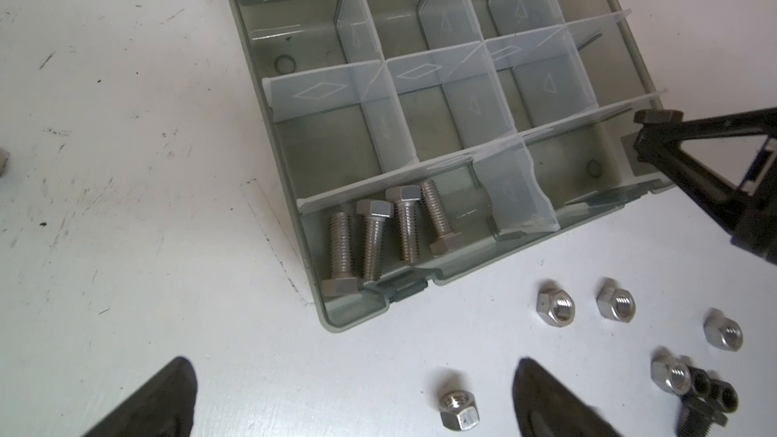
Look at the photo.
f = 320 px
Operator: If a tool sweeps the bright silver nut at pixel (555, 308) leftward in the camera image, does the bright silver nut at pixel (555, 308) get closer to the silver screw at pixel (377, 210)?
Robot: Yes
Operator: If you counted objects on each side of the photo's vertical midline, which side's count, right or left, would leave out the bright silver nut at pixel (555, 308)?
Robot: Left
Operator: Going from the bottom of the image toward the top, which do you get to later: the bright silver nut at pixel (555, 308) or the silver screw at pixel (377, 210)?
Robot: The silver screw
